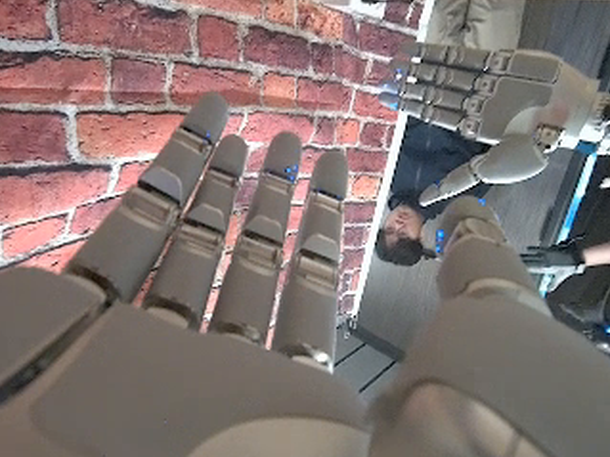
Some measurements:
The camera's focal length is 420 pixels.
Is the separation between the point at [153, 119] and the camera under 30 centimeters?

No.

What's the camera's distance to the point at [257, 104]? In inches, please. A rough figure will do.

Roughly 31 inches.

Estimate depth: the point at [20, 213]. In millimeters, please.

Roughly 525 millimeters.

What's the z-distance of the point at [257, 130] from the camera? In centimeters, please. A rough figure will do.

Roughly 80 centimeters.

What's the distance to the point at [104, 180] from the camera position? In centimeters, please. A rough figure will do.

Roughly 60 centimeters.

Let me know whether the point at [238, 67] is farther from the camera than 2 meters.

No.

